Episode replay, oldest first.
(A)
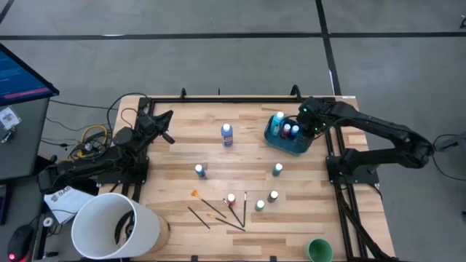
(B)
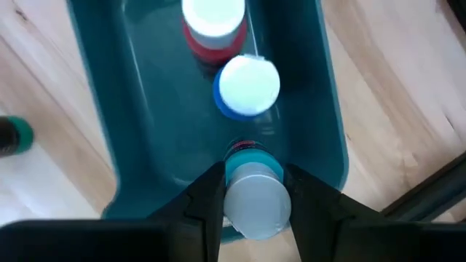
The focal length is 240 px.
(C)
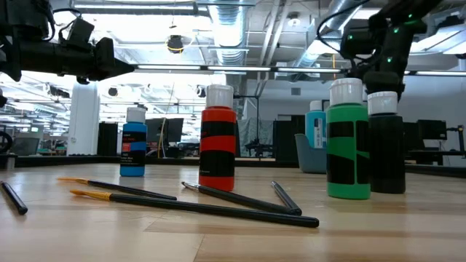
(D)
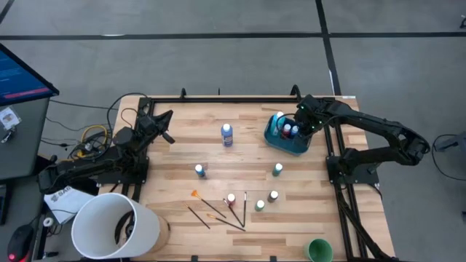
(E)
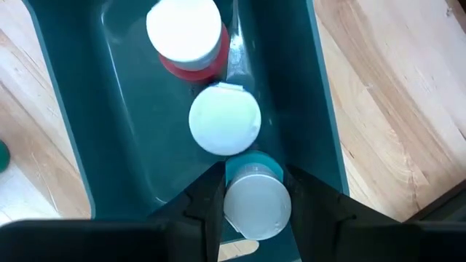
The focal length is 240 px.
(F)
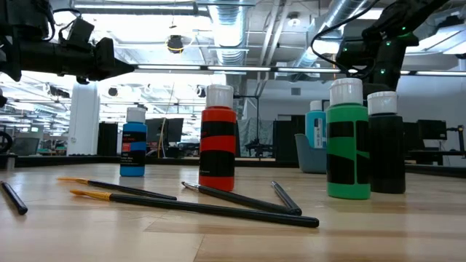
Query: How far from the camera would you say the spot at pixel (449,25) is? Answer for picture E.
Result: Approx. 18.6 centimeters
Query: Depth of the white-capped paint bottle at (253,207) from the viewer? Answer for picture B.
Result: Approx. 8.9 centimeters
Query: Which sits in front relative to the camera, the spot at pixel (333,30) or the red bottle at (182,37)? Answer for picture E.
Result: The red bottle at (182,37)
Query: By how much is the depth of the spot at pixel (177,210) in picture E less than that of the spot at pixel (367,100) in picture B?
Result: 14.8 centimeters
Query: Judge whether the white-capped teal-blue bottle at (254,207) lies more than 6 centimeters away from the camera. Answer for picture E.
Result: Yes
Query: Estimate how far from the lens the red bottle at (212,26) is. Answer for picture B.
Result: Approx. 9.9 centimeters
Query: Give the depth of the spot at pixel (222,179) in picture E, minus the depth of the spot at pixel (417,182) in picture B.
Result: -13.5 centimeters
